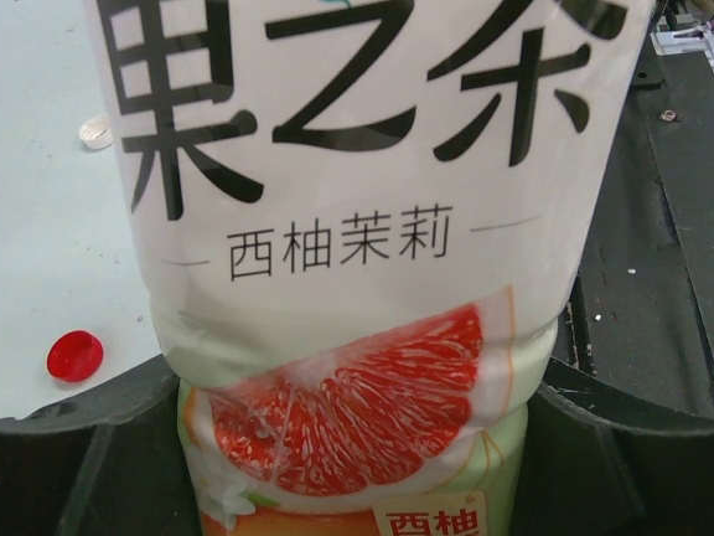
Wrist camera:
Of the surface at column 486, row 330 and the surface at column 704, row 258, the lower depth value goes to the surface at column 486, row 330.
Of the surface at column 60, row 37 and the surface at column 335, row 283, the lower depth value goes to the surface at column 335, row 283.
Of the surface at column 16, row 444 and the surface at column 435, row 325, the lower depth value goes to the surface at column 16, row 444.
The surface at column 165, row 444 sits 8.1 centimeters from the camera.
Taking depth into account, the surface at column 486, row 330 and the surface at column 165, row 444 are 5.6 centimeters apart.
